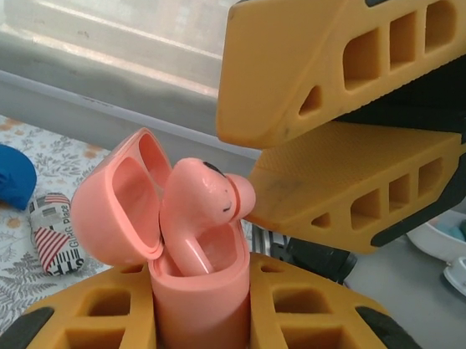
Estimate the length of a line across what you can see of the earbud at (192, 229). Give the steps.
True size ≈ 2.1 cm
Opposite edges: (175, 263), (221, 172)
Size in pixels = √((221 - 175)² + (263 - 172)²) = 102 px
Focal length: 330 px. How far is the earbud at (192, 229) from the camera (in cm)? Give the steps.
Depth = focal length · true size / size in pixels = 330 · 2.1 / 102 = 6.8 cm
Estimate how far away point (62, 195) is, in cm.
53.8
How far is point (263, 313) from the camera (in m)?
0.06
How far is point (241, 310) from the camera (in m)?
0.07
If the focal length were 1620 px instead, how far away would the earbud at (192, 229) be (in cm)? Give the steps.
Depth = focal length · true size / size in pixels = 1620 · 2.1 / 102 = 33.4 cm
